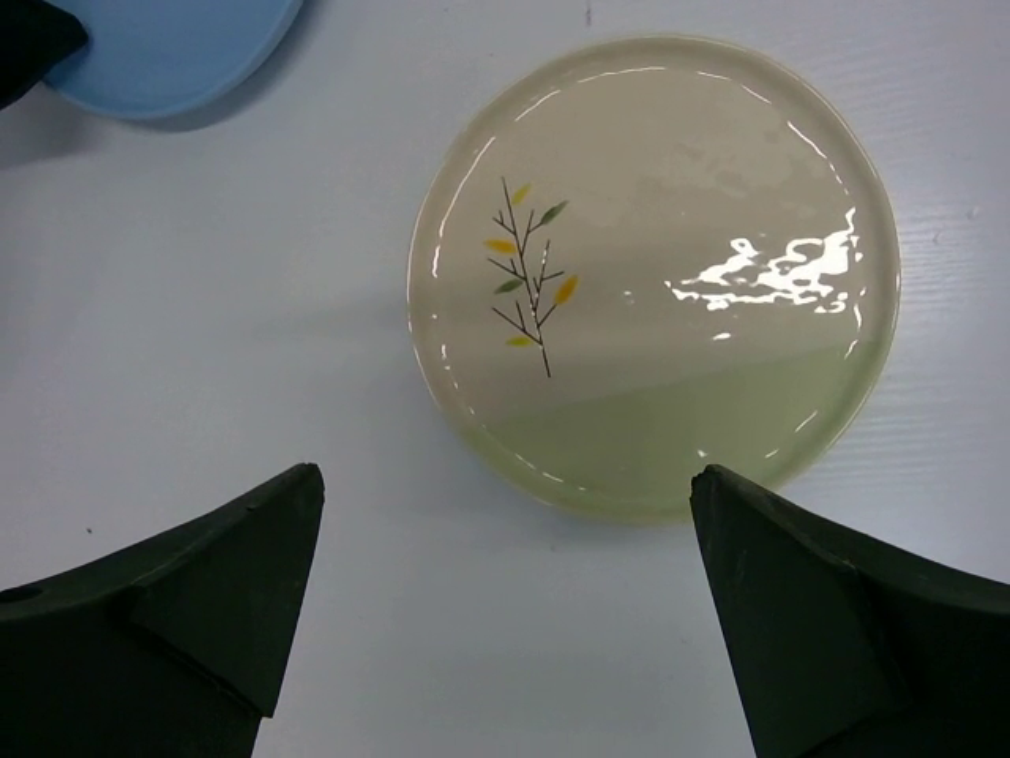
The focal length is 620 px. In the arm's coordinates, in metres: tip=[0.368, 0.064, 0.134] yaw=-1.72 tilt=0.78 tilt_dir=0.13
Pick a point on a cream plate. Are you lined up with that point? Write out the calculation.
Cream plate: pixel (654, 256)
Going straight down, the gripper lands at: (589, 398)
Gap right in the image ≈ 0.028 m
Gap up in the image ≈ 0.064 m
Image right, in the arm's axes = (cos(yaw), sin(yaw)) = (cos(-1.72), sin(-1.72)) = (-0.149, -0.989)
Image up, in the arm's axes = (-sin(yaw), cos(yaw)) = (0.989, -0.149)
Move = gap right × image right + gap up × image up = 0.028 × (-0.149, -0.989) + 0.064 × (0.989, -0.149) = (0.059, -0.037) m
Goal = tip + move = (0.368, 0.064) + (0.059, -0.037) = (0.427, 0.027) m
Length of the move = √(0.059² + (-0.037)²) = 0.070 m
Lined up (within 0.02 m)? 0.070 ≥ 0.02, so no
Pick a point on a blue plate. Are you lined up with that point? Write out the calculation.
Blue plate: pixel (160, 59)
Going straight down, the gripper lands at: (589, 398)
Gap right in the image ≈ -0.222 m
Gap up in the image ≈ 0.170 m
Image right, in the arm's axes = (cos(yaw), sin(yaw)) = (cos(-1.72), sin(-1.72)) = (-0.149, -0.989)
Image up, in the arm's axes = (-sin(yaw), cos(yaw)) = (0.989, -0.149)
Move = gap right × image right + gap up × image up = -0.222 × (-0.149, -0.989) + 0.170 × (0.989, -0.149) = (0.201, 0.194) m
Goal = tip + move = (0.368, 0.064) + (0.201, 0.194) = (0.569, 0.258) m
Length of the move = √(0.201² + 0.194²) = 0.279 m
Lined up (within 0.02 m)? 0.279 ≥ 0.02, so no
